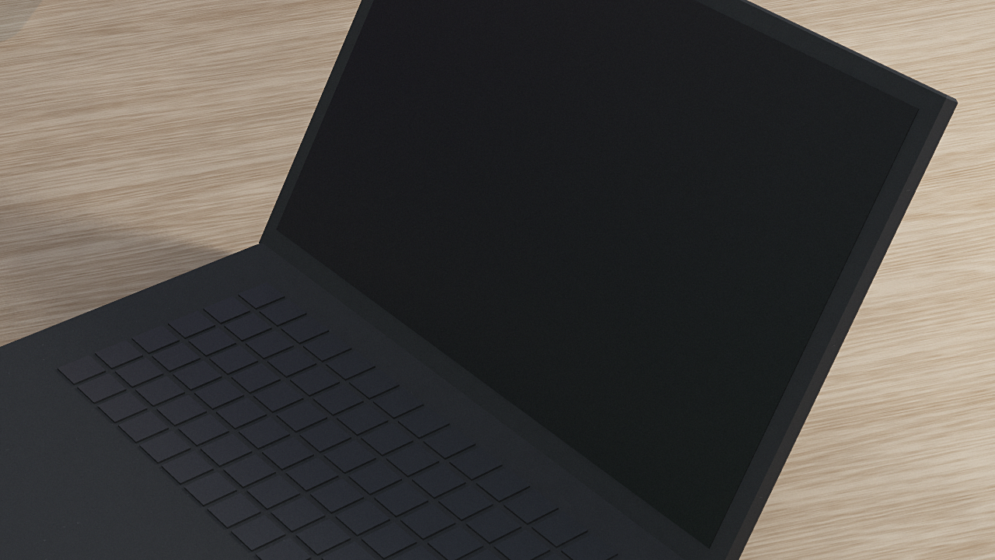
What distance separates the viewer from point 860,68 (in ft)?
2.829

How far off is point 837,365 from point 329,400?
22.9 centimetres

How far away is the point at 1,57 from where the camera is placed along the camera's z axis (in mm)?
1315

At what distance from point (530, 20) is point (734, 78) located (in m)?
0.125

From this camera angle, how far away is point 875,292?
1.060 metres

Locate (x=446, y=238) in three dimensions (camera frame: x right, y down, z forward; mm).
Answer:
(-23, -19, 1008)

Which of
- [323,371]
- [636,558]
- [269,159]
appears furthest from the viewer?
[269,159]

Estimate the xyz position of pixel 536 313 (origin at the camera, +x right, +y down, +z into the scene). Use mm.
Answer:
(17, 14, 960)

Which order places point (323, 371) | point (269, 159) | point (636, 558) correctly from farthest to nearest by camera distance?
point (269, 159)
point (323, 371)
point (636, 558)

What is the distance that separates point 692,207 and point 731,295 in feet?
0.144

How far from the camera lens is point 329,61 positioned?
50.83 inches

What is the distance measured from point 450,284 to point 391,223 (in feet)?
0.172

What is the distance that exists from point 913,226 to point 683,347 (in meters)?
0.253

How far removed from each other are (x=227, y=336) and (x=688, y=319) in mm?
238

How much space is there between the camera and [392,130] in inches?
41.19

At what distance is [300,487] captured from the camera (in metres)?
0.932

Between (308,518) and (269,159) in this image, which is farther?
(269,159)

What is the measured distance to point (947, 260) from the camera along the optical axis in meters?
1.081

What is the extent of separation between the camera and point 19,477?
3.105ft

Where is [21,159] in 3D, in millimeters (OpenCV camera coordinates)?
(-256, -65, 1208)

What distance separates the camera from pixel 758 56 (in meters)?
0.899

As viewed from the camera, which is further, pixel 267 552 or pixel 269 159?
pixel 269 159
